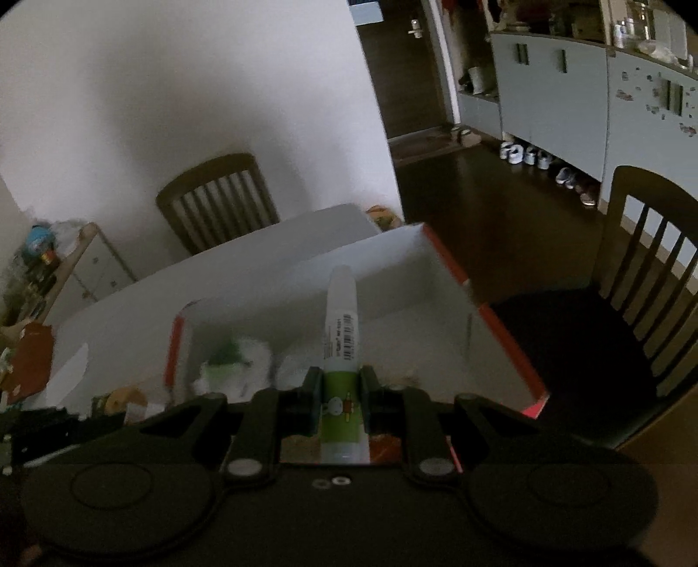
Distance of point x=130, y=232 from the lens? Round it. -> About 1.2 m
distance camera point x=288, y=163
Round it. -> About 1.2 m
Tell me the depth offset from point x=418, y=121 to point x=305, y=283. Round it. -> About -2.3 m
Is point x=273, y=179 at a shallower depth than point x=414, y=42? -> Yes
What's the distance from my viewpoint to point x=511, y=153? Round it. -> About 1.9 m
